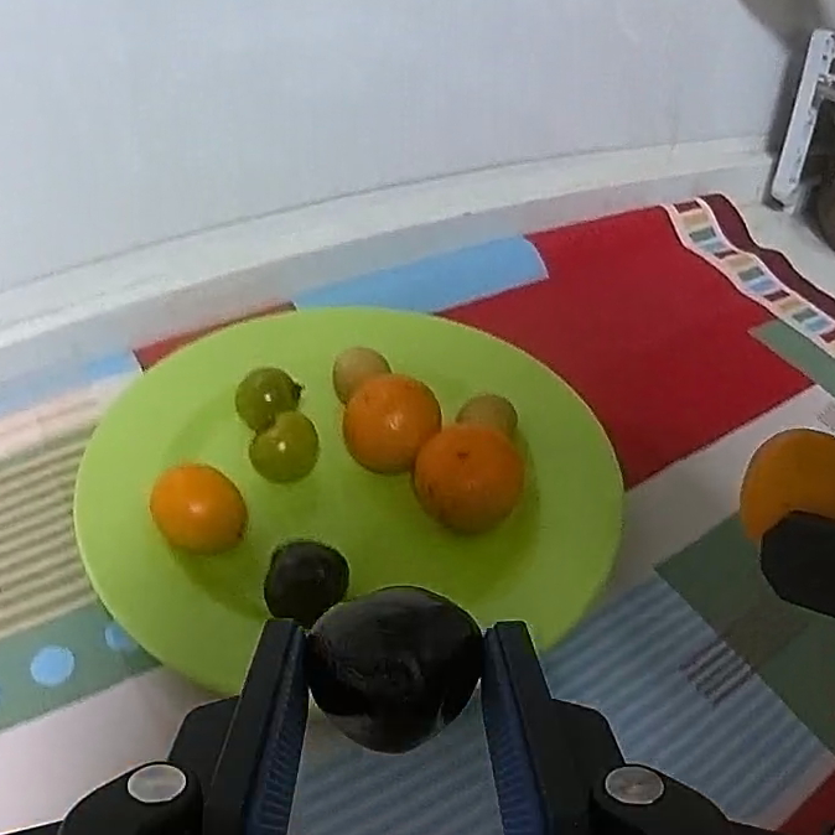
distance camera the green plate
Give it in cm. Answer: 28 centimetres
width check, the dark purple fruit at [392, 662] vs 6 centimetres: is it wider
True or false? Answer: false
